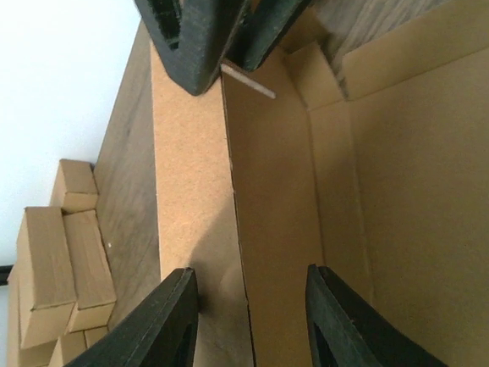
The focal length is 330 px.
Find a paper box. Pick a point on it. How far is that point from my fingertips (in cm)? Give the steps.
Where the fingertips would meet: pixel (252, 287), depth ~ 9.5 cm
Paper box: pixel (93, 307), depth ~ 45.0 cm
Ahead = object depth - fingertip depth = 45.0 - 9.5 = 35.5 cm
Right of the fingertips ~ -21.6 cm
Down from the fingertips ~ 15.8 cm
Straight-line distance = sqrt(ahead**2 + right**2 + down**2) = sqrt(35.5**2 + (-21.6)**2 + 15.8**2) = 44.5 cm
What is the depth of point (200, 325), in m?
0.10
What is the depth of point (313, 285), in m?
0.09
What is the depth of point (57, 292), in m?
0.44
